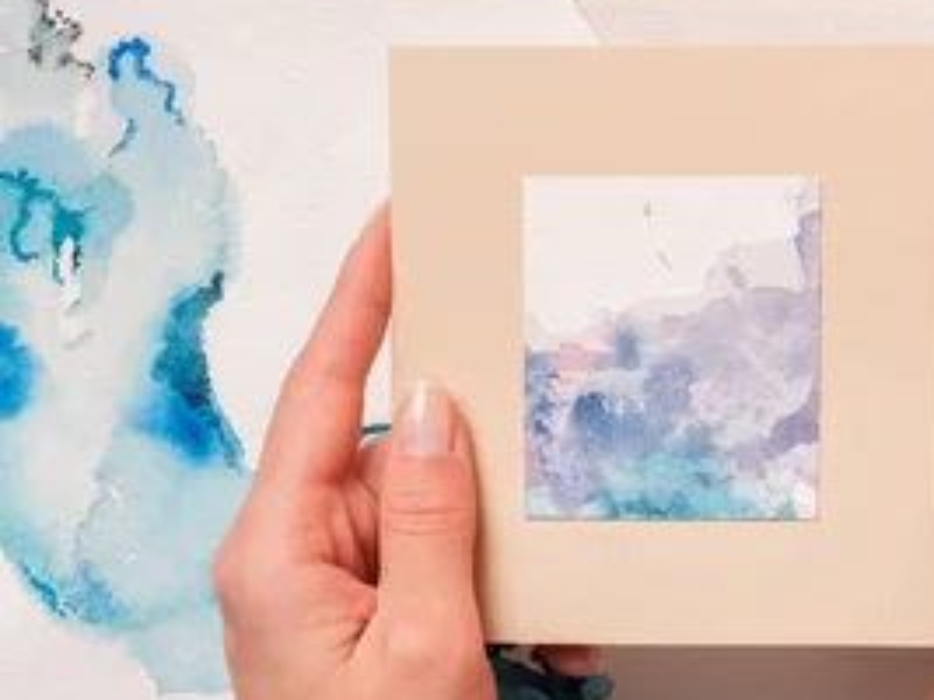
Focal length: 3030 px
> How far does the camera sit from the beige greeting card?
58.5 centimetres
